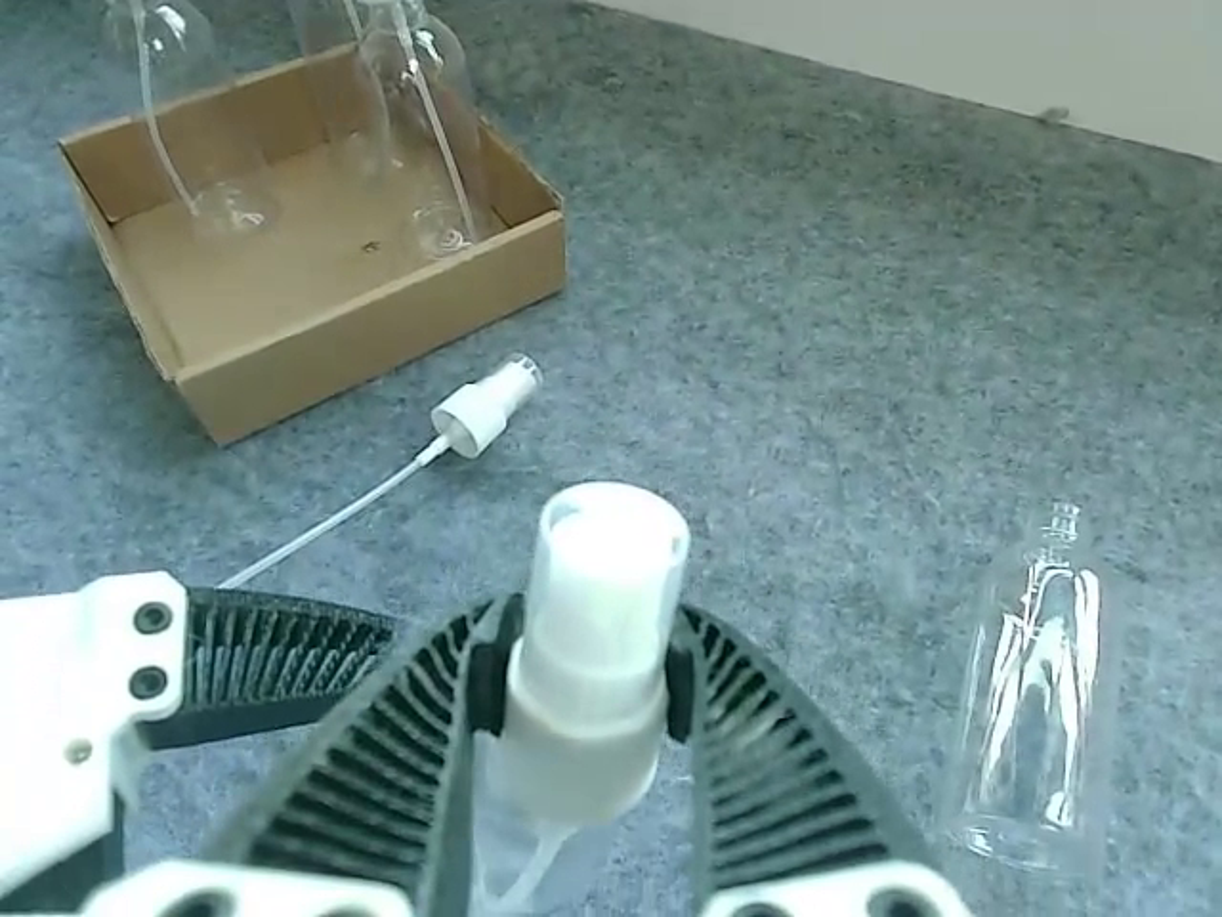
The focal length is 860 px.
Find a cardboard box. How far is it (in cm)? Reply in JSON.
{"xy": [371, 306], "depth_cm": 30.4}
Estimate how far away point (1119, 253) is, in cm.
37.7
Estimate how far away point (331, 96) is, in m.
0.375
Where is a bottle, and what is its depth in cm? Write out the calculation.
Location: (214, 163)
Edges: (147, 130), (227, 98)
Apparent size = sqrt((227 - 147)^2 + (130 - 98)^2) = 86 px
Real size: about 3.6 cm
Distance from the camera = focal length * real size / apparent size = 860 * 3.6 / 86 = 36.0 cm
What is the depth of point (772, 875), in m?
0.080
